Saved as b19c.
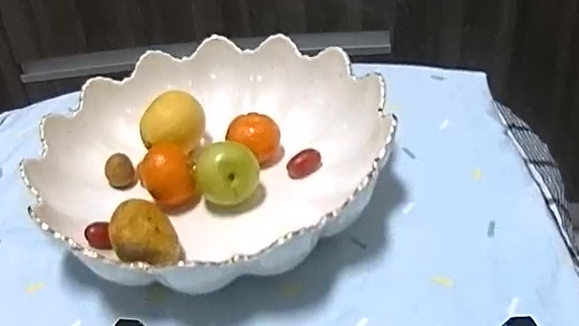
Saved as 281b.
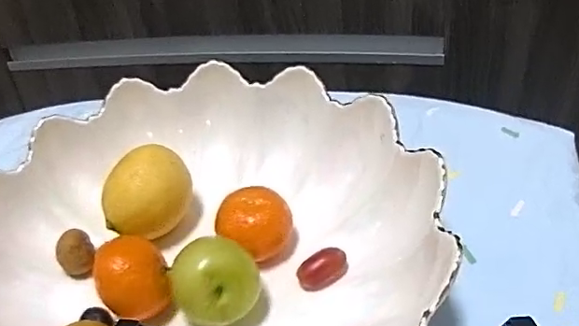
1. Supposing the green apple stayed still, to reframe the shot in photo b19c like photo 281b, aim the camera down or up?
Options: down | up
up
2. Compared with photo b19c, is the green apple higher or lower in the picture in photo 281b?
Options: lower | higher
lower
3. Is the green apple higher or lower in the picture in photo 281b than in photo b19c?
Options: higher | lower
lower
